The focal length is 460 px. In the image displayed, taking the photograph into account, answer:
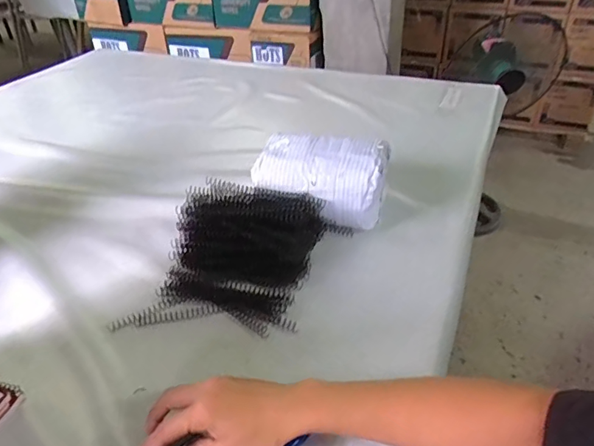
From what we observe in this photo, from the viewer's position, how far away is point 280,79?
1.146m

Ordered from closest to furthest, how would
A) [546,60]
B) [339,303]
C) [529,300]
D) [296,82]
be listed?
[339,303], [296,82], [529,300], [546,60]

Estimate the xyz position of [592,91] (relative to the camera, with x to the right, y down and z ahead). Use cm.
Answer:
(148.3, -65.8, 230.0)

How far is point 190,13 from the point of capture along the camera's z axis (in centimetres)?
182.2

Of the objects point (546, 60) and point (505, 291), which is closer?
point (505, 291)

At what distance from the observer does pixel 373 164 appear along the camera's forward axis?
0.600 m

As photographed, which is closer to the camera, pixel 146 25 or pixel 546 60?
pixel 146 25

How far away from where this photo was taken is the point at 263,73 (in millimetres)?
1166

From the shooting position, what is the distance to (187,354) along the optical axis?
503 mm

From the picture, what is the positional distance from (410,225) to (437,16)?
1920mm

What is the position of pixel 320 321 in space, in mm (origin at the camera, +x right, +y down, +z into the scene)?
(27, 113, 526)

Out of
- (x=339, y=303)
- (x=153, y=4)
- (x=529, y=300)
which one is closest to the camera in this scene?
(x=339, y=303)

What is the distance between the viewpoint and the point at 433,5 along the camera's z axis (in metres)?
2.173

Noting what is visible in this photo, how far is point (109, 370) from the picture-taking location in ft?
1.633

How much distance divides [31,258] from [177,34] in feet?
4.974

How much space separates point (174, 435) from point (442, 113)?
856 millimetres

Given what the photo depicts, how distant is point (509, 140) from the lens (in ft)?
8.100

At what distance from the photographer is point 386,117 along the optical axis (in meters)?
1.005

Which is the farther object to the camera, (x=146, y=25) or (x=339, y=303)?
(x=146, y=25)

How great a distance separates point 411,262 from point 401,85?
551mm

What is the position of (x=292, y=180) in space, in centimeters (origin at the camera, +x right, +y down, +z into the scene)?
(-0.6, -5.8, 62.3)

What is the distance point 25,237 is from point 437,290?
0.589 metres

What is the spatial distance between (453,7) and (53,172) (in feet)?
6.586
